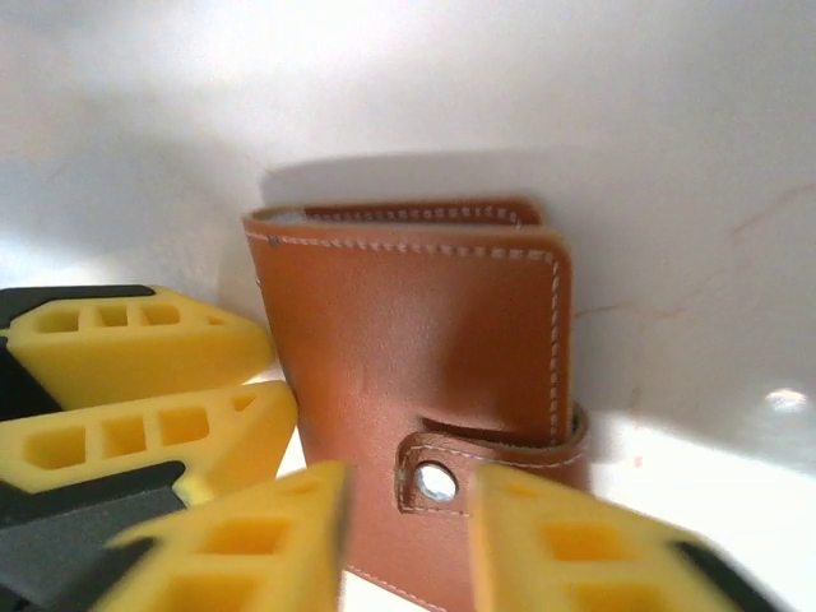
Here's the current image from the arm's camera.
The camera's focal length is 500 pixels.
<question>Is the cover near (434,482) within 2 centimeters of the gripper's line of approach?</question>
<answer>yes</answer>
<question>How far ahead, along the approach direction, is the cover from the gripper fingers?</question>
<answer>approximately 0.8 centimeters</answer>
